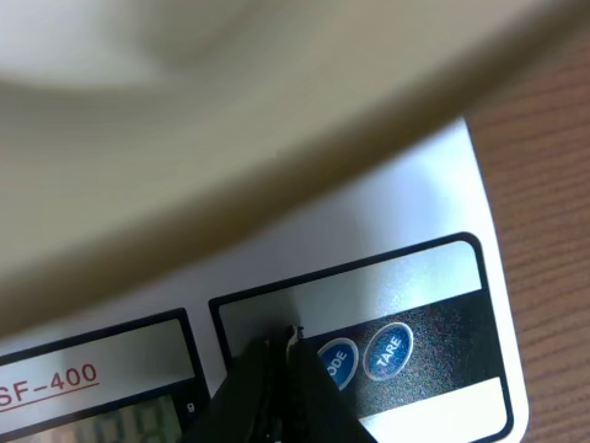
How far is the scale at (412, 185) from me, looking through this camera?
0.099 metres, roughly.
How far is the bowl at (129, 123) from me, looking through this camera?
0.103 metres, roughly.
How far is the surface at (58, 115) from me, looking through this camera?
0.102 metres, roughly.
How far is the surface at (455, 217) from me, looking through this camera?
0.100 metres, roughly.
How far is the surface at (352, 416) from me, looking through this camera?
0.062 metres, roughly.
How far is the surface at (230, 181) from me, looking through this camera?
0.101 metres, roughly.
